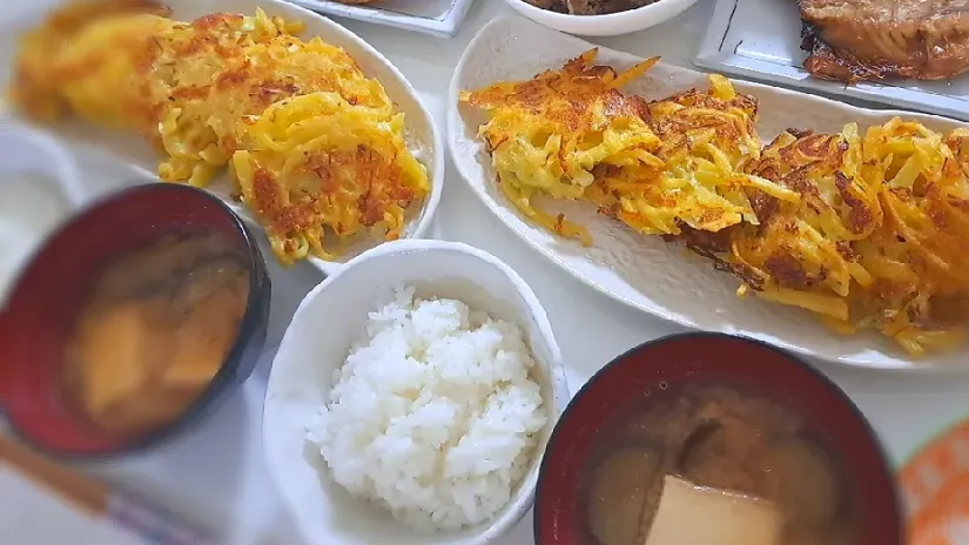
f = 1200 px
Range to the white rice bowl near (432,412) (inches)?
19.4 inches
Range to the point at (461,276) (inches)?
20.9 inches
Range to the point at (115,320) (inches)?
20.5 inches
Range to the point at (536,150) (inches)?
22.5 inches
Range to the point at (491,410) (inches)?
19.5 inches
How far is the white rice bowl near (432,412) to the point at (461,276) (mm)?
64 millimeters
